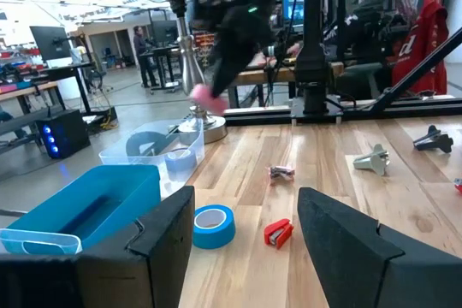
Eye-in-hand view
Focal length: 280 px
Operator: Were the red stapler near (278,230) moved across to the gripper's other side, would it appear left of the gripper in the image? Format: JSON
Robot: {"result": "yes"}
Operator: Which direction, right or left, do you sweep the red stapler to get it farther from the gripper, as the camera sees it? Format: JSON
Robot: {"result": "right"}
